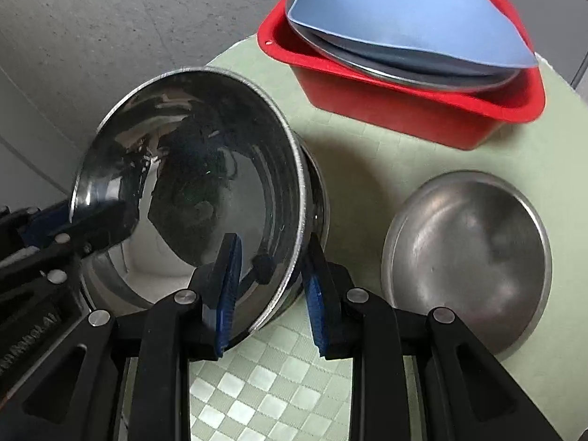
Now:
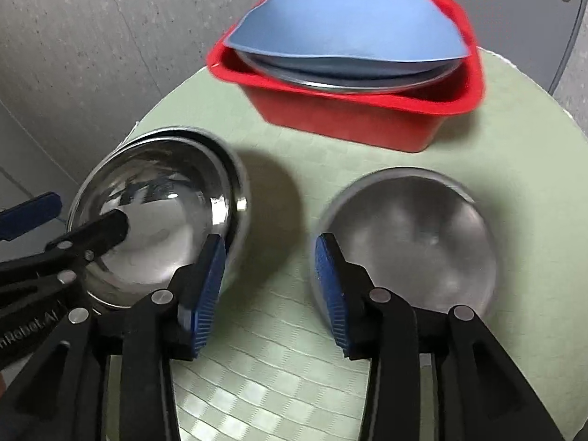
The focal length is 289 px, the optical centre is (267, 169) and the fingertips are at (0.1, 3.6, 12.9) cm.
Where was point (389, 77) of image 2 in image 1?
[459, 75]
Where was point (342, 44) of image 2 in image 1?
[403, 32]
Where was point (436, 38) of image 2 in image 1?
[501, 39]
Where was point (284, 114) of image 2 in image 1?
[335, 100]
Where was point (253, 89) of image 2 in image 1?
[307, 70]
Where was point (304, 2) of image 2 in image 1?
out of view
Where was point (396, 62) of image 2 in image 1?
[469, 62]
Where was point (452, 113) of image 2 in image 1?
[516, 120]
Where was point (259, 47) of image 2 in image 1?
[321, 26]
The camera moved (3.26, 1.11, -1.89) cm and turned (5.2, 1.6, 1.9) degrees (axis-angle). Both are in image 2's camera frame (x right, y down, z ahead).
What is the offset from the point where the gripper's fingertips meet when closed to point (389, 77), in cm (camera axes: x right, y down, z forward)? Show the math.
Same point in image 1: (459, 75)
Lens distortion: too large to triangulate
Depth by eye ≈ 16.9 cm
Right of the camera ≈ 8.0 cm
Down from the camera ≈ -6.0 cm
From the fingertips = (right, down, depth) - fingertips = (8.0, -6.0, 16.9) - (0.1, 3.6, 12.9) = (7.9, -9.6, 4.0) cm
Would the fingertips close on that exact spot? no
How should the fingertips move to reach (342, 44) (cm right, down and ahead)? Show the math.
Same point in image 1: (403, 32)
Lens distortion: too large to triangulate
Depth by eye ≈ 26.5 cm
Right of the camera ≈ 7.7 cm
Down from the camera ≈ -12.7 cm
From the fingertips = (right, down, depth) - fingertips = (7.7, -12.7, 26.5) - (0.1, 3.6, 12.9) = (7.6, -16.3, 13.6) cm
Would the fingertips close on that exact spot? no
